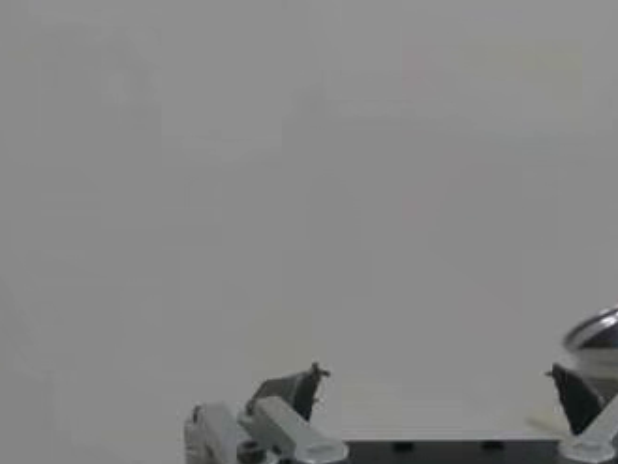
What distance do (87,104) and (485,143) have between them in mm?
403

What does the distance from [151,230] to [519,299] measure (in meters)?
0.384

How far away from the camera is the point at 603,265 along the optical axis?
65.5cm

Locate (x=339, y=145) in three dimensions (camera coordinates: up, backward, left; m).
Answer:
(0.089, -0.645, -0.033)

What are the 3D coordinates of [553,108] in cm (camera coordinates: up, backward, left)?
(14.0, -66.8, -27.5)

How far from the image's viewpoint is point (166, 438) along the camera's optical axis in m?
0.611

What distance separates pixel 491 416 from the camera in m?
0.631

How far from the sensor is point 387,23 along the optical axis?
0.660 meters

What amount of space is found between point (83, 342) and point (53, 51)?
0.279 metres

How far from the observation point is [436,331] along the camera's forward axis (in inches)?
25.06

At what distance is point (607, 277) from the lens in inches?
25.74

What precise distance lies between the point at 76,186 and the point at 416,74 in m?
0.358

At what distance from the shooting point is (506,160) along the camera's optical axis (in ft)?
2.159

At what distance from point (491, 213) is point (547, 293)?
0.356 feet

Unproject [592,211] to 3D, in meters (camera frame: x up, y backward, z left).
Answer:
(0.024, -0.661, -0.320)

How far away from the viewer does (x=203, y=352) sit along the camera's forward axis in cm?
62.3

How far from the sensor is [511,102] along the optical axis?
66.4cm

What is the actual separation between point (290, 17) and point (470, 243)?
0.300m
